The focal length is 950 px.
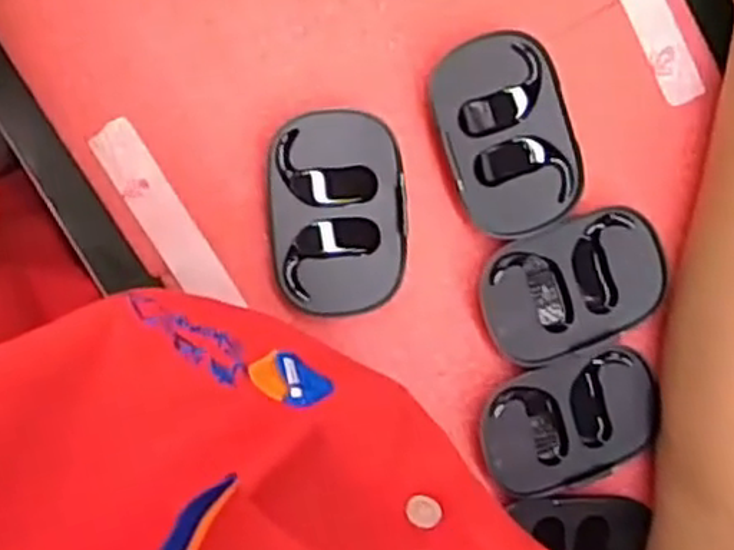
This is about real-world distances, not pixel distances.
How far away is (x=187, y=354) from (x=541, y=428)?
0.720ft

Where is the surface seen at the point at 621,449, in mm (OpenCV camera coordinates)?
(120, 82, 449)

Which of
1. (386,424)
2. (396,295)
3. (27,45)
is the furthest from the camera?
(396,295)

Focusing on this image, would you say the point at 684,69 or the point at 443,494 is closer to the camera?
the point at 443,494

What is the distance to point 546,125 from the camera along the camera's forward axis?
0.421 m

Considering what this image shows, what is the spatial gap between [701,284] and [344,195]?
0.164 meters

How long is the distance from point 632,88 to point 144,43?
0.218 meters

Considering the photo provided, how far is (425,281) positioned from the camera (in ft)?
1.425

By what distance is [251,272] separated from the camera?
418 mm

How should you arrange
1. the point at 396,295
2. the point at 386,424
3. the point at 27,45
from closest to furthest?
1. the point at 386,424
2. the point at 27,45
3. the point at 396,295

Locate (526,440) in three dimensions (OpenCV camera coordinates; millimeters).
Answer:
(73, 76, 435)

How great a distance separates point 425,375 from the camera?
43.8 centimetres

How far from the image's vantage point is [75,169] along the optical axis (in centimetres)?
40.1

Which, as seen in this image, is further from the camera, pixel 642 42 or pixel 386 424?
pixel 642 42

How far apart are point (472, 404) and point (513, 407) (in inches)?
0.76

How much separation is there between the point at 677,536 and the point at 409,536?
169 mm

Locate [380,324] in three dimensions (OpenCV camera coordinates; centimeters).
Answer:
(0.6, 2.3, 43.3)

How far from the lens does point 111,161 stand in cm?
40.1

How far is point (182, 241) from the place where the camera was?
41.2cm

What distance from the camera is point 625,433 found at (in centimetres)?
45.0

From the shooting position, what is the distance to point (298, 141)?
0.401 m

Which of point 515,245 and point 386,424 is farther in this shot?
point 515,245

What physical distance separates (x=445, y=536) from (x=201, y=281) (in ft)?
0.532
